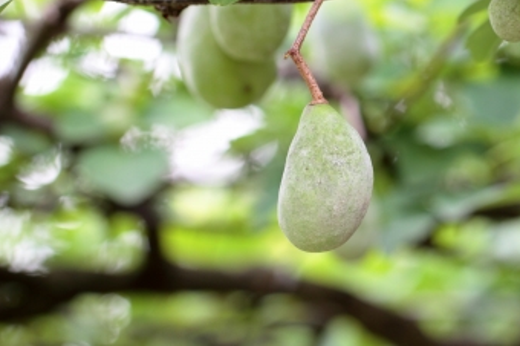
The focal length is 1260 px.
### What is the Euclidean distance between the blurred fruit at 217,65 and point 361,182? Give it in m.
0.31 m

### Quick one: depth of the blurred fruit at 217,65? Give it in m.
0.82 m

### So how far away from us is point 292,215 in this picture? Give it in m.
0.53 m

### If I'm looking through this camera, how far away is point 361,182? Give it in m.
0.54 m

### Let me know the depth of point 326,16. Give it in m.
1.01 m

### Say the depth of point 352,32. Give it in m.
1.01 m

